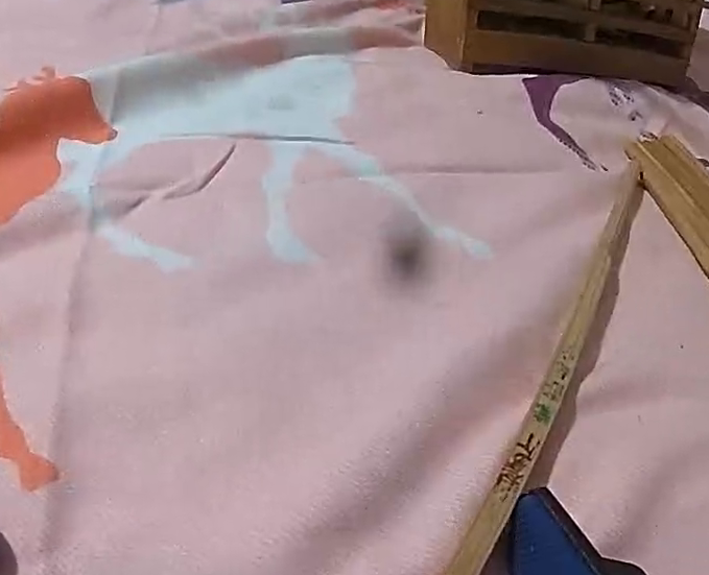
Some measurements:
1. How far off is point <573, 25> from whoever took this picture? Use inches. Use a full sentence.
Along the camera's viewing axis, point <573, 25> is 11.4 inches out.
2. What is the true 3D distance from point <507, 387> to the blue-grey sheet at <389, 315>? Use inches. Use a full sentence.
I don't see a blue-grey sheet.
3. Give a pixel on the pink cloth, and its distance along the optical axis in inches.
<141, 392>, 5.1 inches
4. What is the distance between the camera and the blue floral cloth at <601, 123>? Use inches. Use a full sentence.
I don't see the blue floral cloth anywhere in the frame.
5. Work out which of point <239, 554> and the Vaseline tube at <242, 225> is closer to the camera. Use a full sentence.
I can't tell, because I don't see any Vaseline tube.
